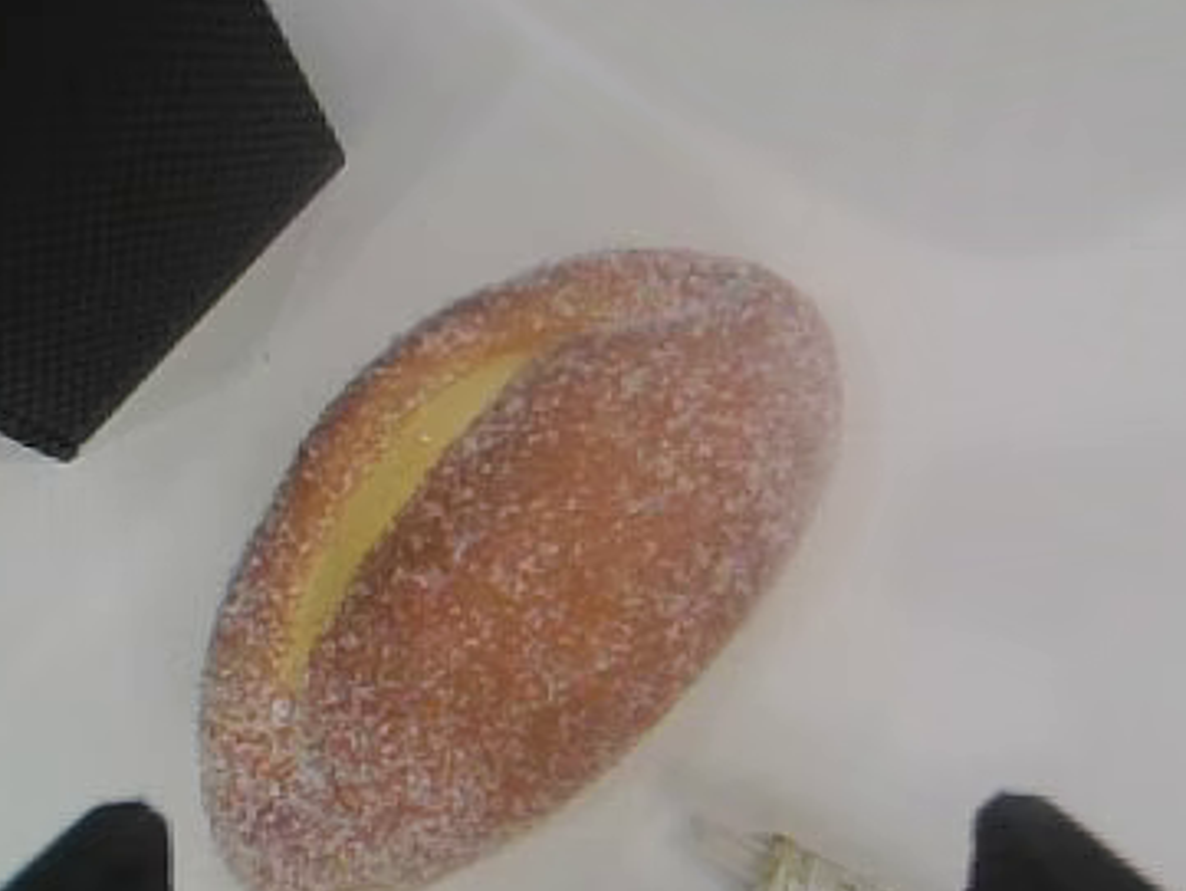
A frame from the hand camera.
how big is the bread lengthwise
About 11.1 cm.
